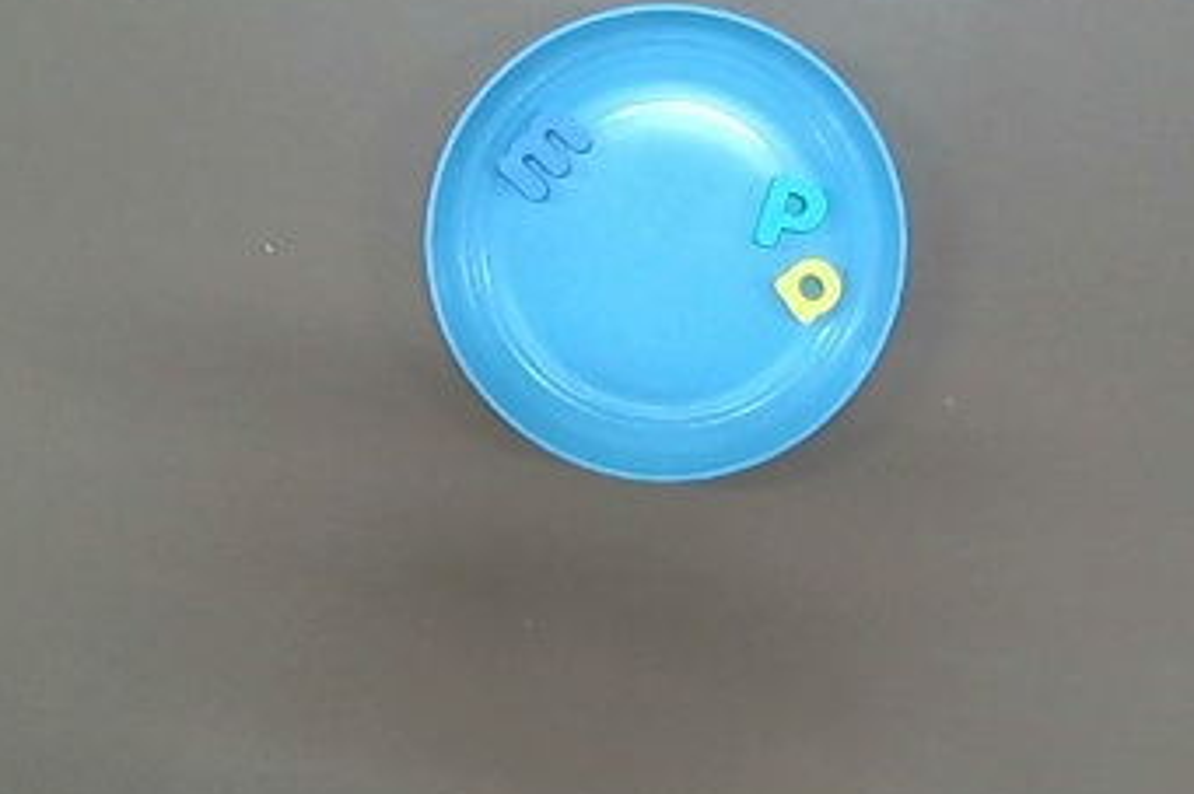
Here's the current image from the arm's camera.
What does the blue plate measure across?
19.7 centimetres
